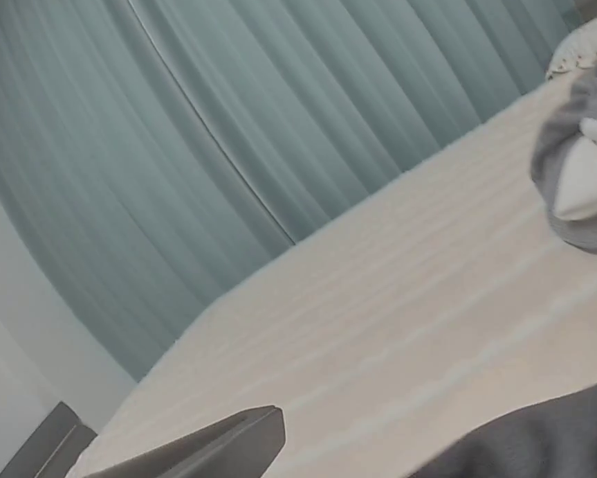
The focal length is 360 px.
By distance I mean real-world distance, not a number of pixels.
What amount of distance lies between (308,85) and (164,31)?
0.75 m

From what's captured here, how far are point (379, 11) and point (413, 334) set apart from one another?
1.38 meters

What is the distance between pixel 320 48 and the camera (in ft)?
4.53

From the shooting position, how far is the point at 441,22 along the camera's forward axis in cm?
119.7

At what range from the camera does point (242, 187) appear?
170.2 cm

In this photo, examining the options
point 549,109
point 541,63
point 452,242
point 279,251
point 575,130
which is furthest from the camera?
point 279,251

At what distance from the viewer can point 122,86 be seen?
1.72 meters

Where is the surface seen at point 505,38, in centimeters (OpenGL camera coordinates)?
(77.0, 82.5, -114.8)

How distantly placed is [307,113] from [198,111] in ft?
1.70

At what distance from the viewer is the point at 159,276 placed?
205.7 centimetres

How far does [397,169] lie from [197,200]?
0.97m

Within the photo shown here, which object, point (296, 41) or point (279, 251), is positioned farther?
point (279, 251)

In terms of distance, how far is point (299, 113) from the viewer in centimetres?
150.4

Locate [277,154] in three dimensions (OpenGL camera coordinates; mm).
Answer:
(-102, 362, -1600)

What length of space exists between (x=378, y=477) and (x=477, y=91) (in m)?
1.44

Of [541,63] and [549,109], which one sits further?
[541,63]

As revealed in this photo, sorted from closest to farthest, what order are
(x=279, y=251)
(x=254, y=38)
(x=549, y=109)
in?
(x=549, y=109), (x=254, y=38), (x=279, y=251)

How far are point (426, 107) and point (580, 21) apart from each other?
2.517 ft

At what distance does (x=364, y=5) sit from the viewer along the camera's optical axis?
1.27 metres

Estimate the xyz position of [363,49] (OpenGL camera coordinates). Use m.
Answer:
(0.218, 0.755, -1.330)

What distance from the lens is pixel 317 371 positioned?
37.9 cm

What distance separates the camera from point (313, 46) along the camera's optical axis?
1388mm
